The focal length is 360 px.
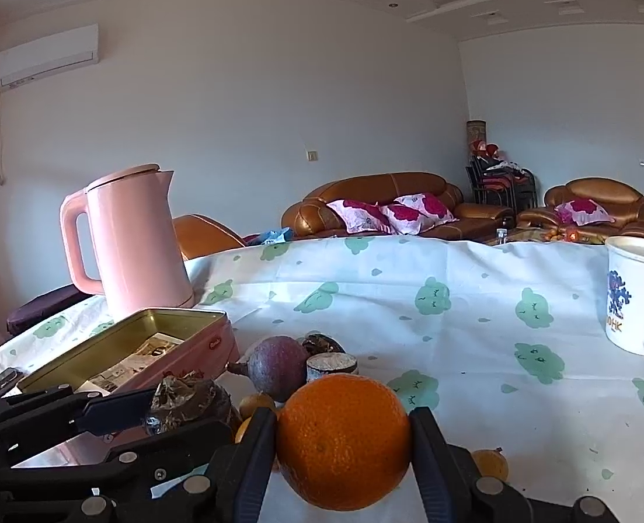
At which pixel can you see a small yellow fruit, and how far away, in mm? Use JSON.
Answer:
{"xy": [490, 460], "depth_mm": 145}

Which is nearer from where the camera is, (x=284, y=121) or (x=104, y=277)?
(x=104, y=277)

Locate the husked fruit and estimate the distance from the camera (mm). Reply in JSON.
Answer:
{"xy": [187, 394], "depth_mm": 140}

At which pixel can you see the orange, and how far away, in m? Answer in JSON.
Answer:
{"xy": [343, 440], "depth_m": 0.092}

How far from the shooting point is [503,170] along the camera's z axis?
361.7 cm

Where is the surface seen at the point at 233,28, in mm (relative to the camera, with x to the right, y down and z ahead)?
(-759, -2020, 2521)

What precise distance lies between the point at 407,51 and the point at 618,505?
442.1 cm

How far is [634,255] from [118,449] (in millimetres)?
367

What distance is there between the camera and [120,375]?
0.329 metres

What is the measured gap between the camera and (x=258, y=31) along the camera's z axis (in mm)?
2651

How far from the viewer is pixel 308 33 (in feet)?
9.532

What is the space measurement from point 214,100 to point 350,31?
5.474 ft

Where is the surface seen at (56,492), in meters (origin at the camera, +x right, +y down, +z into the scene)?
(-0.088, 0.068, 0.073)

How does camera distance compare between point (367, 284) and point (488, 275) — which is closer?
point (488, 275)

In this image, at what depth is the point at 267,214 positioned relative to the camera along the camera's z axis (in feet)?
9.548

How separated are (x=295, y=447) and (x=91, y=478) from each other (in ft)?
0.226

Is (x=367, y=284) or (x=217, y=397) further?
(x=367, y=284)

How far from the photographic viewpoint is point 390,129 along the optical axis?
3.548 m

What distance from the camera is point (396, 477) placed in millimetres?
91

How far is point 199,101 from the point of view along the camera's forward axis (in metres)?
2.495

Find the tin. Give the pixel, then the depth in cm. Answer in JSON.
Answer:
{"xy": [131, 344], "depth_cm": 38.2}
